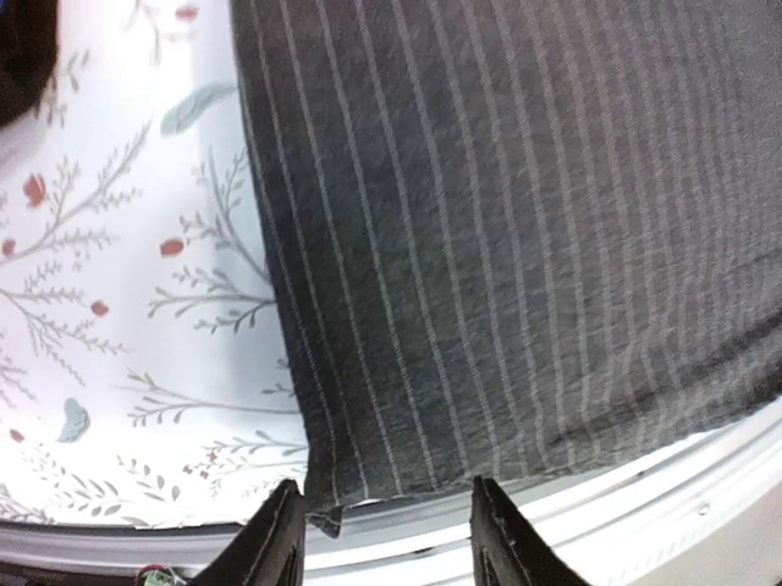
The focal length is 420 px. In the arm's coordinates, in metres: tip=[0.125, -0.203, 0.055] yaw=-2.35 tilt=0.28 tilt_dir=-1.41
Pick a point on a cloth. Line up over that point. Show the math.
Cloth: at (519, 204)
Where the gripper would land: (364, 408)
Gap right in the picture ≈ 0.051 m
Gap up in the picture ≈ 0.069 m
Picture right, in the arm's axes = (cos(yaw), sin(yaw)) = (cos(-2.35), sin(-2.35)) = (-0.703, -0.711)
Picture up, in the arm's axes = (-sin(yaw), cos(yaw)) = (0.711, -0.703)
Move = gap right * picture right + gap up * picture up = 0.051 * (-0.703, -0.711) + 0.069 * (0.711, -0.703) = (0.013, -0.085) m
New position = tip + move = (0.125, -0.203) + (0.013, -0.085) = (0.138, -0.288) m
Length of the move = sqrt(0.013^2 + (-0.085)^2) = 0.086 m
Already lined up (within 0.02 m)? 0.086 >= 0.02, so no
